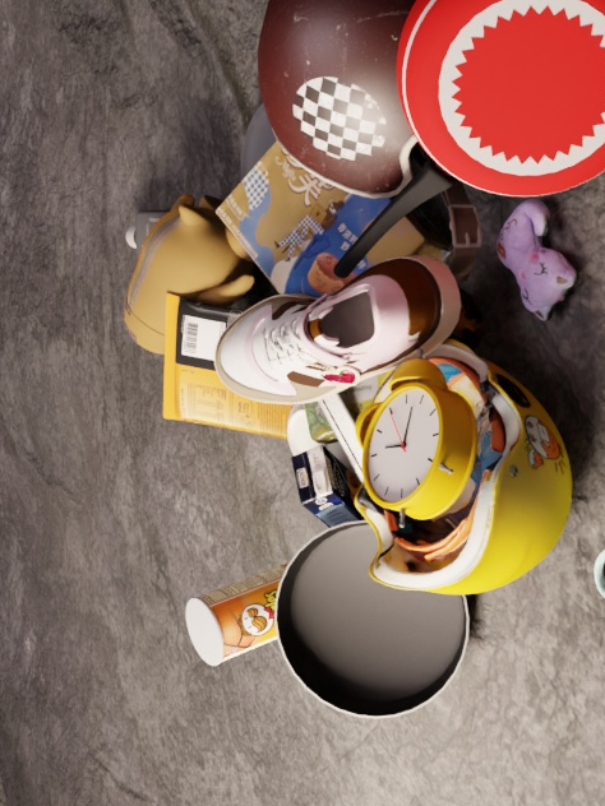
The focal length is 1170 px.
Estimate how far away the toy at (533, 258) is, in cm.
104.6
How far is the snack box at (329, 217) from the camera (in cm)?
120.4
